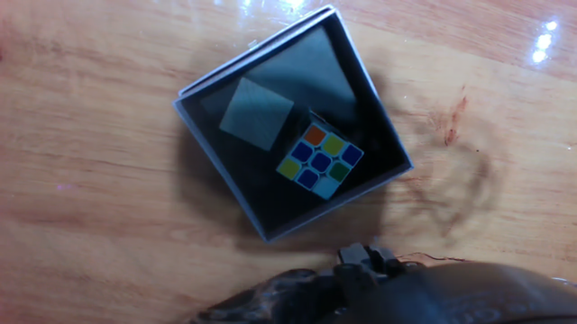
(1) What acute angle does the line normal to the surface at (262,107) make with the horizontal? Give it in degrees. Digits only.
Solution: 89
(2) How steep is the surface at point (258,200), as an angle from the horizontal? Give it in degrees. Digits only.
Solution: 1
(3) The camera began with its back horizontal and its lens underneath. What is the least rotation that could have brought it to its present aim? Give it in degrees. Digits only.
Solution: 18
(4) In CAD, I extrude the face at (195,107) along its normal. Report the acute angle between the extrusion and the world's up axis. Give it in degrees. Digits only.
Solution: 86
